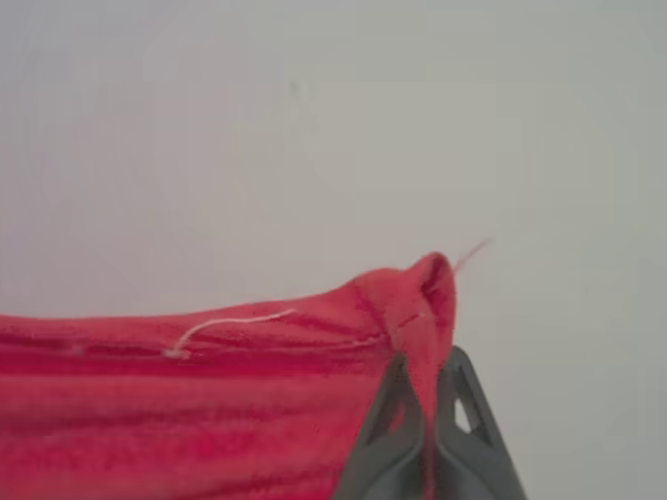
- Estimate the distance between the camera and the surface at (37, 489).
- About 21.3 cm
- Estimate the distance between the camera and the red cloth near (51, 444).
- About 21.3 cm
- Estimate the distance between the camera and the pale wall near (159, 91).
- About 25.1 cm
